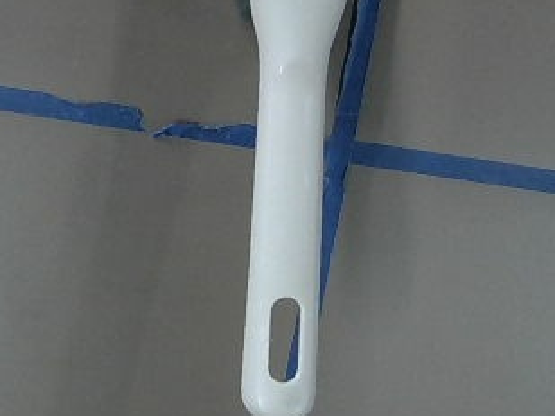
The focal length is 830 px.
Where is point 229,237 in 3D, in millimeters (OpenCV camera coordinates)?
(-21, 13, 353)

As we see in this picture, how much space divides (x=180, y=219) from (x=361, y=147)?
8.1cm

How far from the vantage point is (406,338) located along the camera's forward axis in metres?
0.374

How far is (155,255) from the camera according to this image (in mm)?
350

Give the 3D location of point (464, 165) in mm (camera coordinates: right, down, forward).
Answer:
(78, -18, 361)

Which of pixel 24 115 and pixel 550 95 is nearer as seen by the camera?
pixel 24 115

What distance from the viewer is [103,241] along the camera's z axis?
345mm

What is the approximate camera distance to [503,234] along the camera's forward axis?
1.214ft

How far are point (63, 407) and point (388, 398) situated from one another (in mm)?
144

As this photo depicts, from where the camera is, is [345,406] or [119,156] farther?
[345,406]

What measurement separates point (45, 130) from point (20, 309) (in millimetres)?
78

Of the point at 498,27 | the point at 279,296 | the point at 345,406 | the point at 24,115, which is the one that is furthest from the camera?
the point at 345,406

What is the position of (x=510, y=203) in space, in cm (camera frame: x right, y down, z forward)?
(9.9, -0.2, 36.8)

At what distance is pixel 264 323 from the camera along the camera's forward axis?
273mm

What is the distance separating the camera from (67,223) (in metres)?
0.341

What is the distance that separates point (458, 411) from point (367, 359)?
50 mm

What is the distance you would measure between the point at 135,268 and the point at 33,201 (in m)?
0.051

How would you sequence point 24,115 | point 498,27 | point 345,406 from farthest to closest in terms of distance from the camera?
1. point 345,406
2. point 498,27
3. point 24,115

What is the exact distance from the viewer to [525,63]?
356 millimetres

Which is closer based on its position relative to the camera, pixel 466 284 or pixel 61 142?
pixel 61 142

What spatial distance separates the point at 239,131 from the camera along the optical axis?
0.344m

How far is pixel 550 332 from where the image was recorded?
0.383 m

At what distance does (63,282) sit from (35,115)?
0.071 metres
